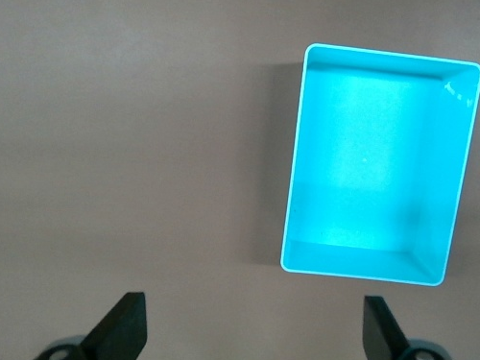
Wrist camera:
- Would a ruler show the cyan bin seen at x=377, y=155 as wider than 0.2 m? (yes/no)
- Yes
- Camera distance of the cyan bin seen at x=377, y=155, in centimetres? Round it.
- 61 cm
